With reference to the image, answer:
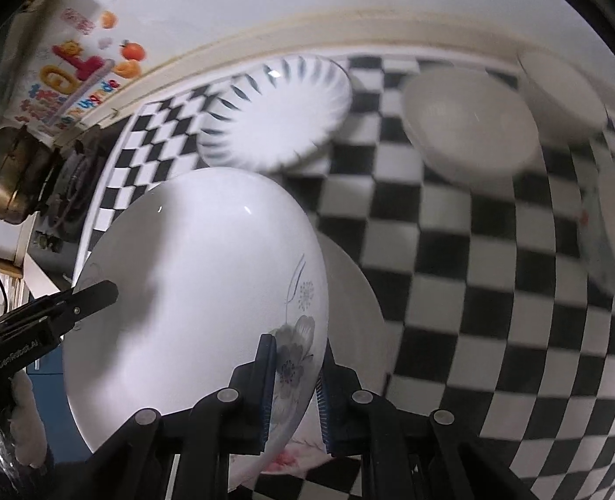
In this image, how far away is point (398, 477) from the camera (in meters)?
0.04

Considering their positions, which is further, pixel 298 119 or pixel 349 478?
pixel 298 119

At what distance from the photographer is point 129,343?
0.566 feet

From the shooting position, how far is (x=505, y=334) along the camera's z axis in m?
0.16

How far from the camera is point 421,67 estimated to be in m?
0.24

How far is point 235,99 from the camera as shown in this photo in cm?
30.8

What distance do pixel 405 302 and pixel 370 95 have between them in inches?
8.23

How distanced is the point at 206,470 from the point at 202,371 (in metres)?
0.12

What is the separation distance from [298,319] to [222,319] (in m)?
0.06

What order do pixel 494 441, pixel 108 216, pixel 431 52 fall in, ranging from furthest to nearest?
pixel 108 216
pixel 431 52
pixel 494 441

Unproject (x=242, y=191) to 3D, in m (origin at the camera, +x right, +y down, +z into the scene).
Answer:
(-0.038, -0.035, 0.154)

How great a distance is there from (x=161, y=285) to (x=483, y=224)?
25.5 centimetres

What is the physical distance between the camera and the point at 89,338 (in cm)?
16.2

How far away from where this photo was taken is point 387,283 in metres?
0.20

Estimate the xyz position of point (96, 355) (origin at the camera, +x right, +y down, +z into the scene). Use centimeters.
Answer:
(-17.5, 8.4, 16.2)

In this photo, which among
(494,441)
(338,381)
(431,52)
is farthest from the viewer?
(431,52)

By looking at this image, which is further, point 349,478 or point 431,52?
point 431,52

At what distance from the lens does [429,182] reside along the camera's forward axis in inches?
8.13

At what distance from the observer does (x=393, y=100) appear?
0.24m

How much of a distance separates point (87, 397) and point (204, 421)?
0.620ft

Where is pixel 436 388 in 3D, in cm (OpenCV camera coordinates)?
(9.6, 10.0, 16.4)

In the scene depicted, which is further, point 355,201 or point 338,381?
point 355,201

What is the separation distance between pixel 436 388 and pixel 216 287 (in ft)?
0.56
